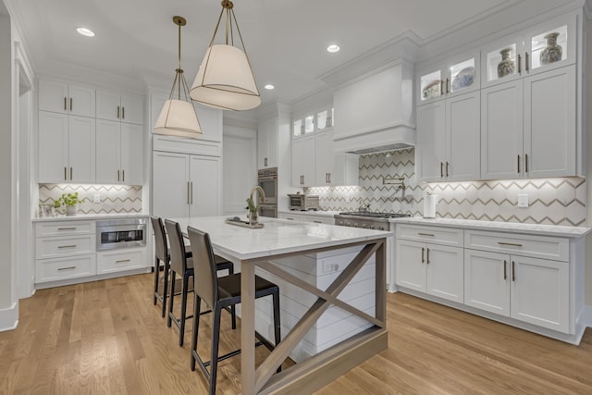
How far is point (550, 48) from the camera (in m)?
2.63
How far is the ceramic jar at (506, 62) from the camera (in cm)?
291.0
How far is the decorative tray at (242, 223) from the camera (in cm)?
286.1
